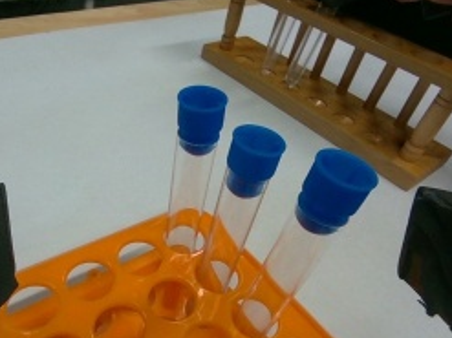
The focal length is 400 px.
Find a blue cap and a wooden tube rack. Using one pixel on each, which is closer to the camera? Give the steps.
Blue cap: at (341, 179), depth ≈ 9.9 cm
Wooden tube rack: at (401, 150), depth ≈ 30.5 cm
Compare the depths: 9.9 < 30.5
Answer: blue cap
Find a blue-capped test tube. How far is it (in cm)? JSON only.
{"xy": [258, 145], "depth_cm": 11.9}
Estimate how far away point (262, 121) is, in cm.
34.6
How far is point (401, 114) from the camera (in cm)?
33.3
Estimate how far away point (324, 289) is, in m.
0.223
